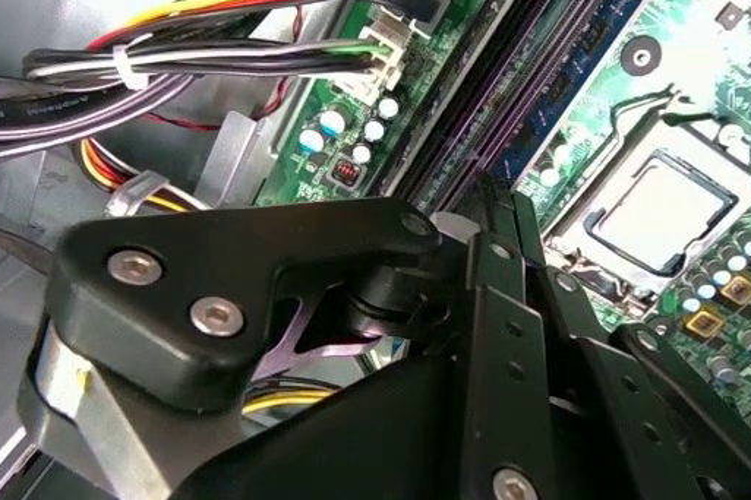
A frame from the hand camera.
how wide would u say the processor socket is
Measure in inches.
2.2 inches

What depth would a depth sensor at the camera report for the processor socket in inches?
7.4 inches

